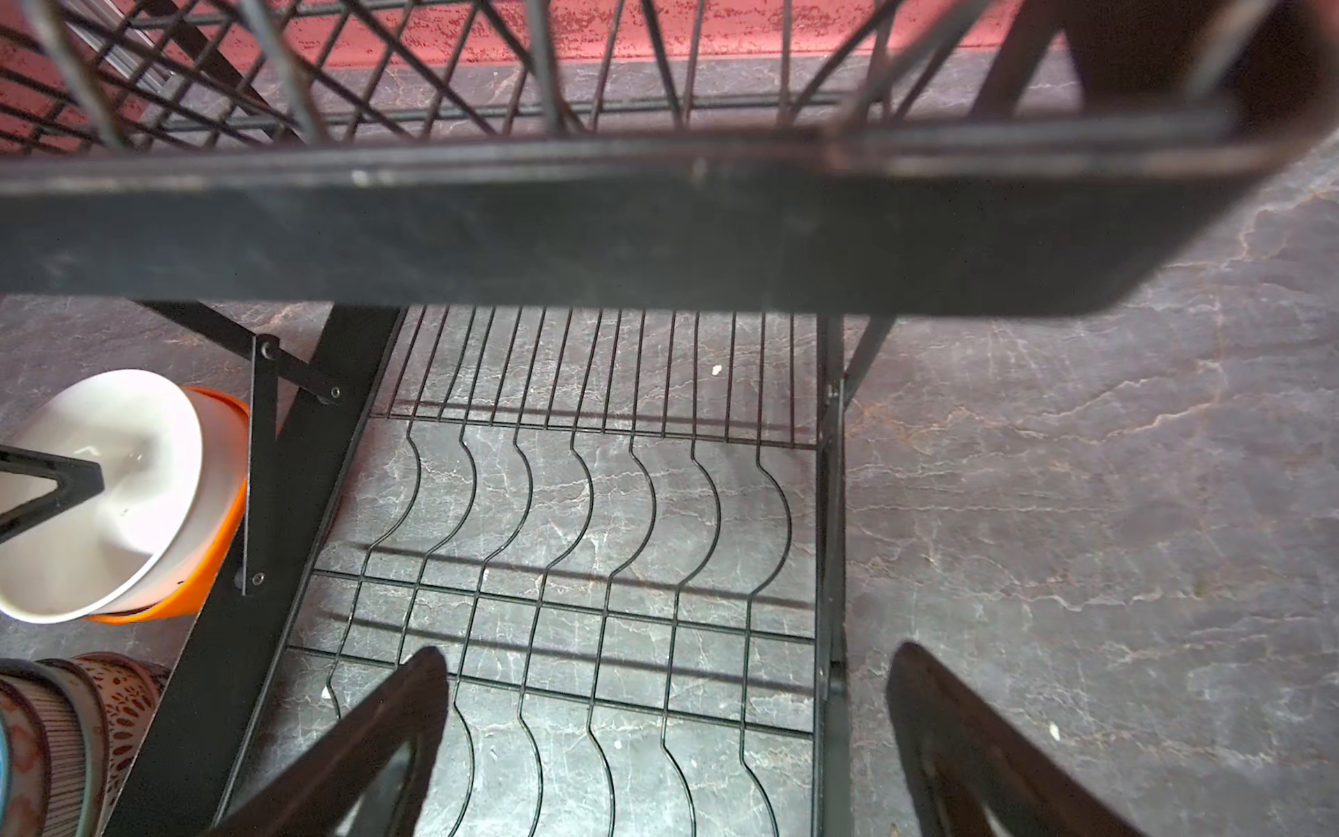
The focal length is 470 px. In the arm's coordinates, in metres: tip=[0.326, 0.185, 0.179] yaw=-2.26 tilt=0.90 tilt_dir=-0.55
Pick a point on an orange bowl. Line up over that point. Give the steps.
Orange bowl: at (188, 597)
Where the gripper would land: (715, 657)
Error right in the picture ≈ -0.254 m
Error up in the picture ≈ 0.022 m
Picture right, in the arm's axes = (cos(yaw), sin(yaw)) = (cos(-2.26), sin(-2.26)) = (-0.636, -0.772)
Picture up, in the arm's axes = (-sin(yaw), cos(yaw)) = (0.772, -0.636)
Move = error right × picture right + error up × picture up = -0.254 × (-0.636, -0.772) + 0.022 × (0.772, -0.636) = (0.179, 0.182) m
Target = tip + move = (0.326, 0.185) + (0.179, 0.182) = (0.505, 0.367) m
Length of the move = √(0.179² + 0.182²) = 0.255 m
Lined up before the move (within 0.02 m)? 0.255 ≥ 0.02, so no
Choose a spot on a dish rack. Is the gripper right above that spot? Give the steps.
Dish rack: at (415, 155)
Where the gripper would land: (715, 657)
Error right in the picture ≈ -0.006 m
Error up in the picture ≈ 0.039 m
Picture right, in the arm's axes = (cos(yaw), sin(yaw)) = (cos(-2.26), sin(-2.26)) = (-0.636, -0.772)
Picture up, in the arm's axes = (-sin(yaw), cos(yaw)) = (0.772, -0.636)
Move = error right × picture right + error up × picture up = -0.006 × (-0.636, -0.772) + 0.039 × (0.772, -0.636) = (0.034, -0.020) m
Target = tip + move = (0.326, 0.185) + (0.034, -0.020) = (0.360, 0.165) m
Length of the move = √(0.034² + (-0.020)²) = 0.039 m
Lined up (within 0.02 m)? 0.039 ≥ 0.02, so no
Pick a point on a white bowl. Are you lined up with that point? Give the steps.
White bowl: at (123, 420)
Where the gripper would land: (715, 657)
Error right in the picture ≈ -0.283 m
Error up in the picture ≈ 0.095 m
Picture right, in the arm's axes = (cos(yaw), sin(yaw)) = (cos(-2.26), sin(-2.26)) = (-0.636, -0.772)
Picture up, in the arm's axes = (-sin(yaw), cos(yaw)) = (0.772, -0.636)
Move = error right × picture right + error up × picture up = -0.283 × (-0.636, -0.772) + 0.095 × (0.772, -0.636) = (0.253, 0.158) m
Target = tip + move = (0.326, 0.185) + (0.253, 0.158) = (0.579, 0.343) m
Length of the move = √(0.253² + 0.158²) = 0.298 m
Lined up (within 0.02 m)? 0.298 ≥ 0.02, so no
